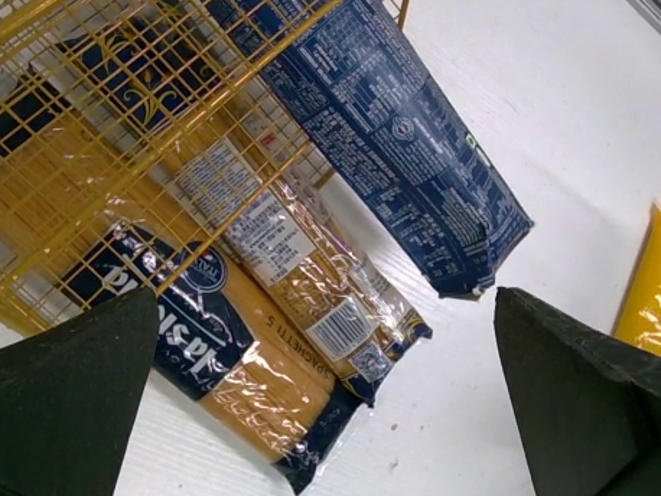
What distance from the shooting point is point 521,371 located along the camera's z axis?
5.04 inches

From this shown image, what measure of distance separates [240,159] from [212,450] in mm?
181

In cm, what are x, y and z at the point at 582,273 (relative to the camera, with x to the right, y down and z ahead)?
(23.2, 2.3, 51.3)

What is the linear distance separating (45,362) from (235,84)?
0.169m

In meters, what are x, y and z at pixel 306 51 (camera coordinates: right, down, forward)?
(-0.012, -0.097, 0.277)

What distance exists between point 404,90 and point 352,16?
0.147 ft

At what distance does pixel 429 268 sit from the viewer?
342 millimetres

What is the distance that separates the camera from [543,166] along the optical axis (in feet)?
1.645

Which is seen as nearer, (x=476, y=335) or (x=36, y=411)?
(x=36, y=411)

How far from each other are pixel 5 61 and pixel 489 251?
289 millimetres

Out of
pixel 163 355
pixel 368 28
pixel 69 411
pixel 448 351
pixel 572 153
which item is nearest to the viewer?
pixel 69 411

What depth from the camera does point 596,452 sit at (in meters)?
0.089

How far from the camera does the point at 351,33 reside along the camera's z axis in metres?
0.279

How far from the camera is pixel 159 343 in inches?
12.44

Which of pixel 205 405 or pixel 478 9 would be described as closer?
pixel 205 405

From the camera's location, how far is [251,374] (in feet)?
1.107

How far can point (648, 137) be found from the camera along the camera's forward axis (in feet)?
1.882

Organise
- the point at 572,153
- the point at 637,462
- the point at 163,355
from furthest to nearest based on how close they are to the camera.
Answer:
the point at 572,153 → the point at 163,355 → the point at 637,462

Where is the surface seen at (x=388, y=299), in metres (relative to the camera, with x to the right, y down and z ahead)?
(0.038, 0.033, 0.370)

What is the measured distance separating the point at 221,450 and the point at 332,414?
2.87 inches

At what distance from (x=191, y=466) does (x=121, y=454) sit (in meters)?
0.237

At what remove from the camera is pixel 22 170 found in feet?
0.960

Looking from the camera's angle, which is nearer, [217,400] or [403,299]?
[217,400]
